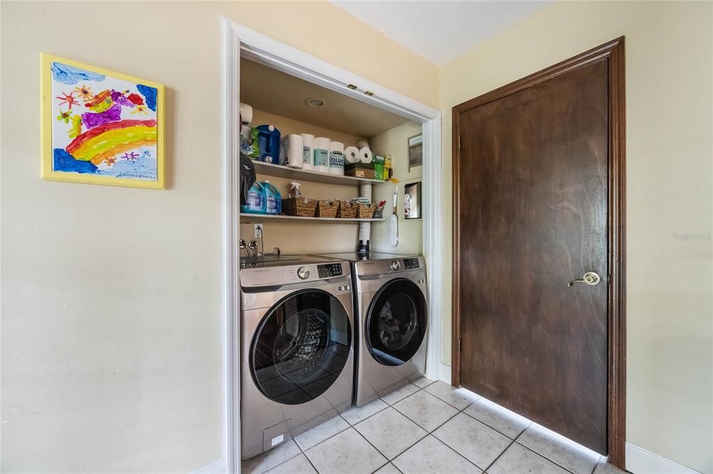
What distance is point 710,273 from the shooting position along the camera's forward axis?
1146mm

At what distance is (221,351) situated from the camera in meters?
1.26

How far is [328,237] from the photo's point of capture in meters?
2.65

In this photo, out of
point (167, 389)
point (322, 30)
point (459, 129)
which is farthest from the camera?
point (459, 129)

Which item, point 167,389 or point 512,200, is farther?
point 512,200

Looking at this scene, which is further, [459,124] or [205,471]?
[459,124]

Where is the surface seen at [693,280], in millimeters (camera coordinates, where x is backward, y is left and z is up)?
(-1182, -1420, -185)

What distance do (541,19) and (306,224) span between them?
2.10 m

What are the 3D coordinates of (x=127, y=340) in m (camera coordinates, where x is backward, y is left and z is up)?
(-1.07, 0.87, -0.39)

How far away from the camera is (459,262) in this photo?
205 centimetres

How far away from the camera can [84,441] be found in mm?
1010

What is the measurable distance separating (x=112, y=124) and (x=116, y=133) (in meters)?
0.03

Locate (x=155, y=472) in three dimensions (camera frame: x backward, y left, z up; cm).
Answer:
(-113, 81, -95)

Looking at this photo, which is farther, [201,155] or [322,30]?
[322,30]

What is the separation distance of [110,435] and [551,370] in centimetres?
212

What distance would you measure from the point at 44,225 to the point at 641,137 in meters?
2.42

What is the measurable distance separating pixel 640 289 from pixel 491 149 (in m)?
1.07

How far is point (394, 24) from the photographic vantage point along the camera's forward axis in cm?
173

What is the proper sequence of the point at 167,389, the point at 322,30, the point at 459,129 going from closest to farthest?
the point at 167,389 < the point at 322,30 < the point at 459,129

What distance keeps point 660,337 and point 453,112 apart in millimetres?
1719

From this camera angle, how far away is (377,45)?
71.1 inches

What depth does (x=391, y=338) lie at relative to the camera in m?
1.99

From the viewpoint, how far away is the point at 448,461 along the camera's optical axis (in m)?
1.41
